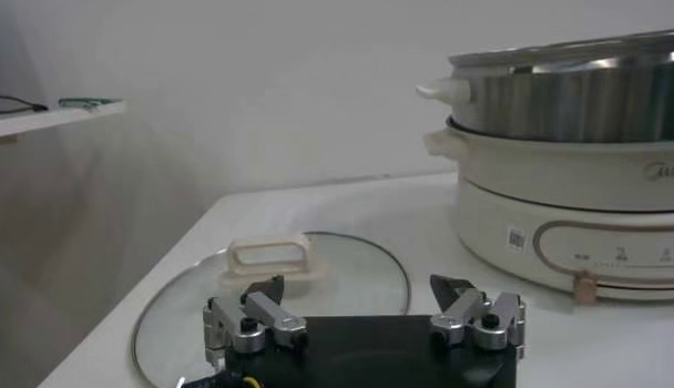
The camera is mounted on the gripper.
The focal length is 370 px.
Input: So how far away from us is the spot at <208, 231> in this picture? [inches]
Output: Looks like 23.5 inches.
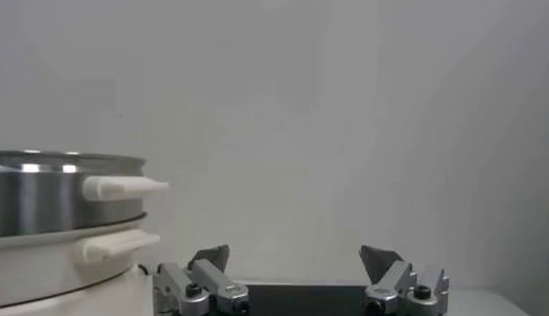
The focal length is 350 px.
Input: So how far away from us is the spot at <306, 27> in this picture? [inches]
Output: Looks like 25.5 inches.
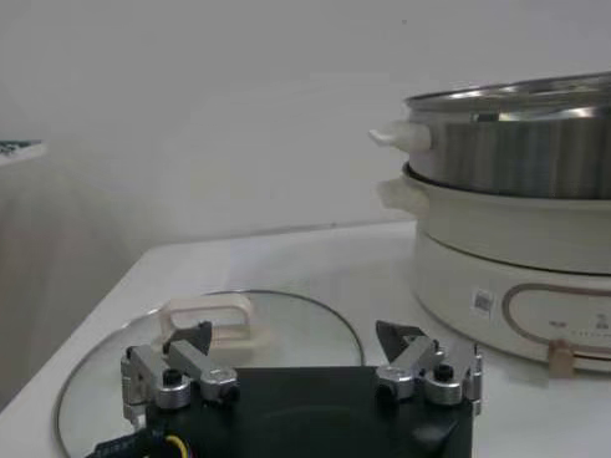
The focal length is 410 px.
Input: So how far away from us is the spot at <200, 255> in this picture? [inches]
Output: Looks like 26.8 inches.
